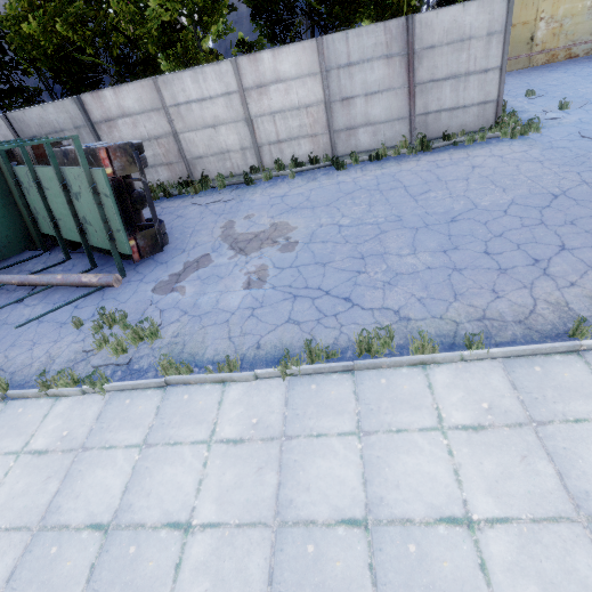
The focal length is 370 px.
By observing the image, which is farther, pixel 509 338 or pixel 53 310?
pixel 53 310

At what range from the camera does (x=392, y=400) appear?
495cm

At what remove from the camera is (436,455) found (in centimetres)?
429

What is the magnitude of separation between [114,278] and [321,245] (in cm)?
493

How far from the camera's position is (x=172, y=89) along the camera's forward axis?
1193 centimetres

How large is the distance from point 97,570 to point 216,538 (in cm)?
132

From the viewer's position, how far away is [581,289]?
5.84 m

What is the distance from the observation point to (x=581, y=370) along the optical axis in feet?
15.6

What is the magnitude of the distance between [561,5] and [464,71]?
433 inches

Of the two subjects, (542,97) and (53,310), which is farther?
(542,97)

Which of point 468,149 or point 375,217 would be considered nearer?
point 375,217

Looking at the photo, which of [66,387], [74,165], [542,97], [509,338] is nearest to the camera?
[509,338]

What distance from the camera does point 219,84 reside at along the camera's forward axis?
11.8m

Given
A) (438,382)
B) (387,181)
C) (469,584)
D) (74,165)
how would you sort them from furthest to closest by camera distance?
(387,181)
(74,165)
(438,382)
(469,584)

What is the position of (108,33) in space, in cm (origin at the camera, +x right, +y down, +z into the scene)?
(-679, -953, 1278)

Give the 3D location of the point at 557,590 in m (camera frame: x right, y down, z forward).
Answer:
(2.22, 2.50, 3.24)

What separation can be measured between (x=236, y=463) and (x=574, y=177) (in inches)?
382

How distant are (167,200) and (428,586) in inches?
510

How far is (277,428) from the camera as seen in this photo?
498 cm

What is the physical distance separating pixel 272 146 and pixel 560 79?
1309 centimetres

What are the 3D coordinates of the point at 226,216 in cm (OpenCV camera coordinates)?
(-211, -244, 1093)

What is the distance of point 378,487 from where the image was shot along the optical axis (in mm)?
4152

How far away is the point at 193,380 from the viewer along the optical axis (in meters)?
5.83
